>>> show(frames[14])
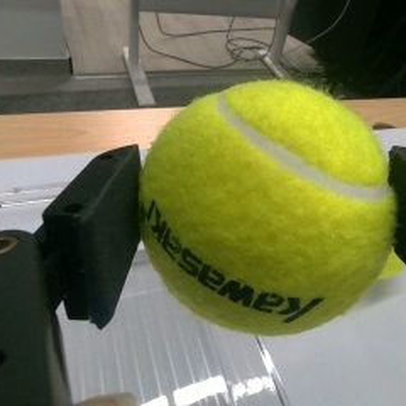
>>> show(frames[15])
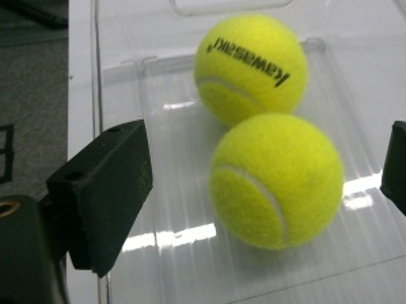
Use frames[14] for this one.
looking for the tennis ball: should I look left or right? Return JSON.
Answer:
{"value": "right"}
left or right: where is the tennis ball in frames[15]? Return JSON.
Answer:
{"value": "right"}
